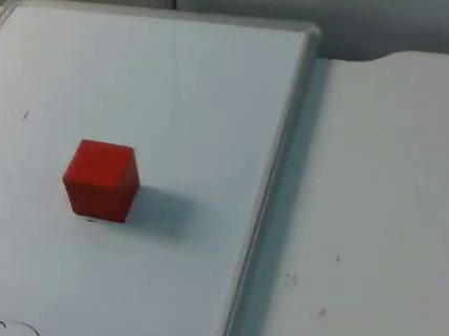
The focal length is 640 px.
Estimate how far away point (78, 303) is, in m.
0.540
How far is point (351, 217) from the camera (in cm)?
56.0
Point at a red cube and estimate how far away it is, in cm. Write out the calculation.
Pixel: (101, 180)
Endpoints: (94, 217), (108, 143)
Size in pixels = √((108 − 94)² + (217 − 143)²) = 75 px
Physical size ≈ 6.8 cm
Distance from the camera = focal length × physical size ÷ size in pixels = 640 × 6.8 ÷ 75 = 58.0 cm
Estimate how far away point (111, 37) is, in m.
0.757
